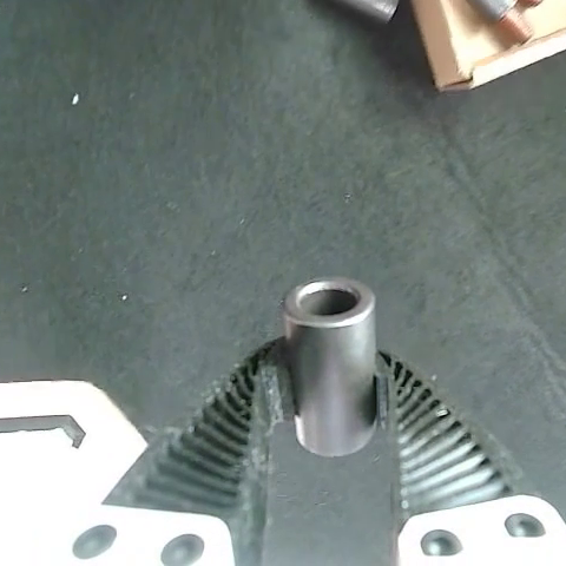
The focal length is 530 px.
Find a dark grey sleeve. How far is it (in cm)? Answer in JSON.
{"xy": [329, 354], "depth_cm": 11.4}
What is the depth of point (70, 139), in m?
0.245
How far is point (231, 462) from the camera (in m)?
0.093
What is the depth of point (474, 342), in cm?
32.1
